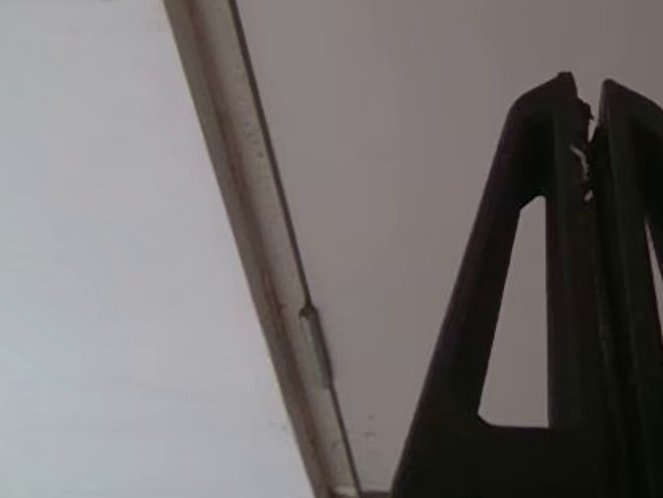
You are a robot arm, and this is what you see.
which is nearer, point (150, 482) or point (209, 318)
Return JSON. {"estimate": "point (209, 318)"}
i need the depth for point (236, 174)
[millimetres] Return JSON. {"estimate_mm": 785}
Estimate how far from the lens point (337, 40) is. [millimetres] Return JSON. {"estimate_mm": 690}
